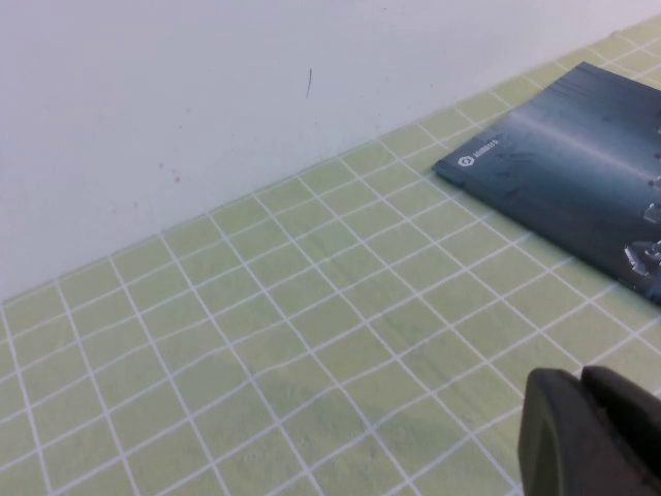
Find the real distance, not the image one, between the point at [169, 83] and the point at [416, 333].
294 mm
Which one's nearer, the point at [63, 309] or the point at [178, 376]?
the point at [178, 376]
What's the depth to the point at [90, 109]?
510 mm
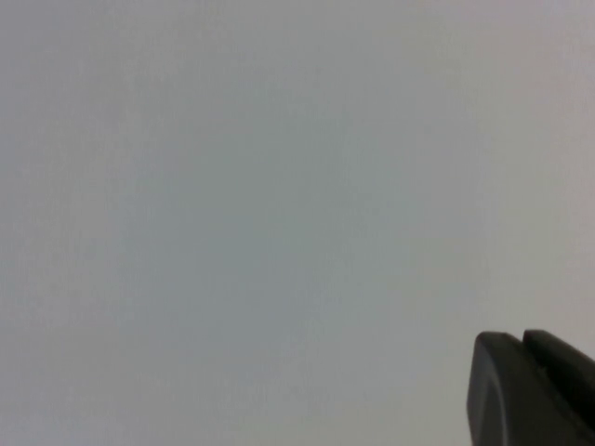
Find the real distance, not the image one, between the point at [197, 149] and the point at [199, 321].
138 mm
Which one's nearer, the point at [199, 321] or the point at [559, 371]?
the point at [559, 371]
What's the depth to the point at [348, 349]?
454 mm
